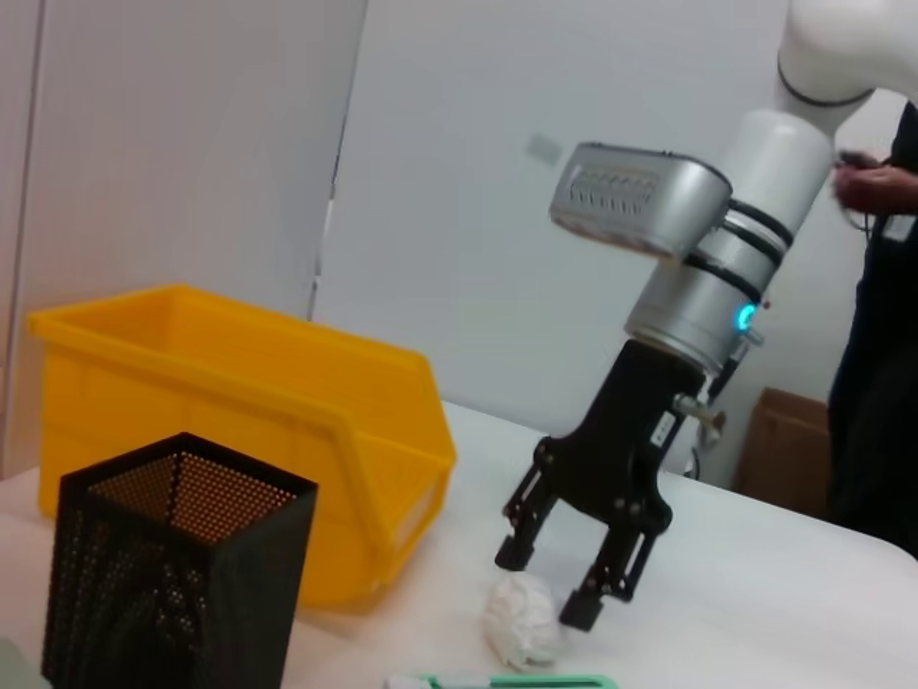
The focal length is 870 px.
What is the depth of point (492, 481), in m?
0.701
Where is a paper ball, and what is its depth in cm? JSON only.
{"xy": [519, 620], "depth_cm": 45.6}
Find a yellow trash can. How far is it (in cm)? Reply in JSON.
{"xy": [244, 402], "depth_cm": 44.0}
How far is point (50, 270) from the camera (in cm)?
52.0
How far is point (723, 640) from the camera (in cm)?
53.7
